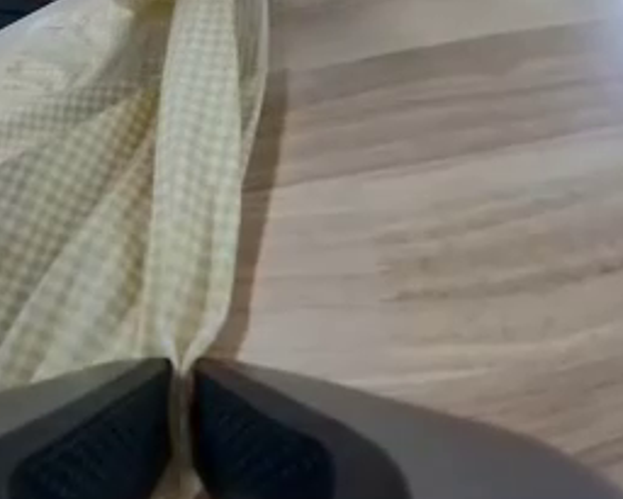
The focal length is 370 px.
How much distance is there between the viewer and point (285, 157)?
0.154 metres

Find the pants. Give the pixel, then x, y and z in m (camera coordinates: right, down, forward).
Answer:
(59,171), at (-0.105, -0.031, 0.128)

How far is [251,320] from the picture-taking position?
12.0 centimetres

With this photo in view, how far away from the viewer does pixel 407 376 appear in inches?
4.28

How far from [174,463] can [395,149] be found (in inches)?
5.40

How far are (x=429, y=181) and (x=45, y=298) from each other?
0.150 m

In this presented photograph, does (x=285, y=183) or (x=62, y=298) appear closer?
(x=62, y=298)

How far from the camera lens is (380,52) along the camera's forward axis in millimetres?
184

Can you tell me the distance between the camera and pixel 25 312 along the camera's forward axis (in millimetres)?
110

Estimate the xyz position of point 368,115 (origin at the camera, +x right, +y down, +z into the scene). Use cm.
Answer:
(2.7, -5.7, 16.1)

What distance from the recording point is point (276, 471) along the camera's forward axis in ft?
0.271

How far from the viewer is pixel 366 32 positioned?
19.6 centimetres

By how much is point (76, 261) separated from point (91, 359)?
0.122 ft

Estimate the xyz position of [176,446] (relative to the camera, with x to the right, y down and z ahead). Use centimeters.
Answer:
(-3.8, 6.3, 10.6)

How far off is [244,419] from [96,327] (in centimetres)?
6.5

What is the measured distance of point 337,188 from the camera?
0.470 ft

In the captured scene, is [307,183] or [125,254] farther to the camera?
[307,183]

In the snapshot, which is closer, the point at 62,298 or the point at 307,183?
the point at 62,298
